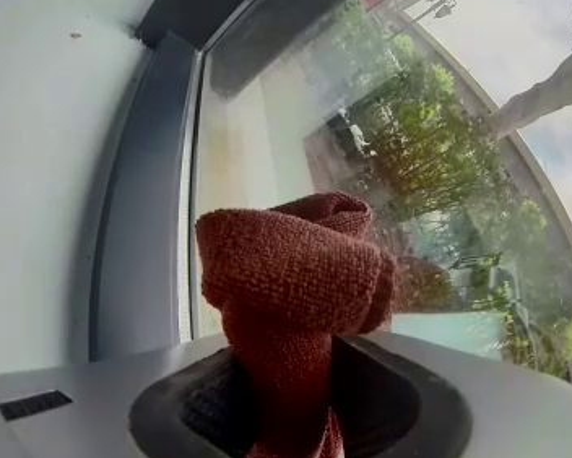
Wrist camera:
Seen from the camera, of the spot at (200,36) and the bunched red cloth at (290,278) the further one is the spot at (200,36).
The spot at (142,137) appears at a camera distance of 240 mm.
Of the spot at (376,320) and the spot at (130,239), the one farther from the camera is the spot at (130,239).
